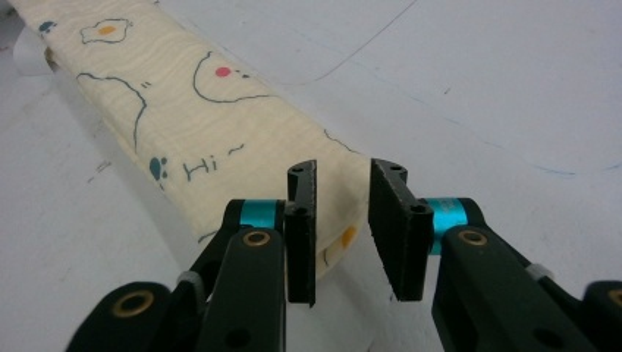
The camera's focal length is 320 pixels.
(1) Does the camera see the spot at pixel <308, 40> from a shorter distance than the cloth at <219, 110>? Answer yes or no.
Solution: No
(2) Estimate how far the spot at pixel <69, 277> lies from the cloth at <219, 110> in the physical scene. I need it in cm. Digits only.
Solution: 10.4
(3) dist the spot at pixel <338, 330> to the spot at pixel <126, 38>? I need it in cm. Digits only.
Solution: 19.4
